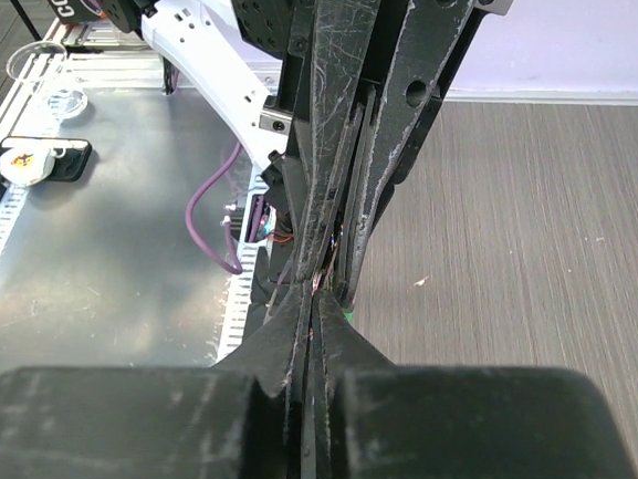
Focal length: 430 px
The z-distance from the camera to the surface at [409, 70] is 14.9 cm.
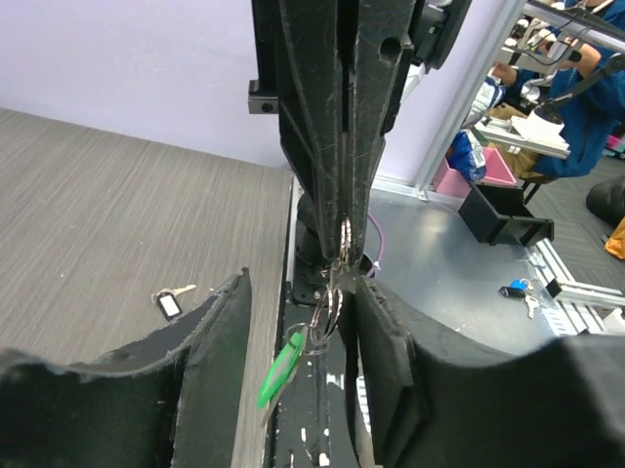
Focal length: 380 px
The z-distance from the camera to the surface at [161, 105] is 76.6 cm.
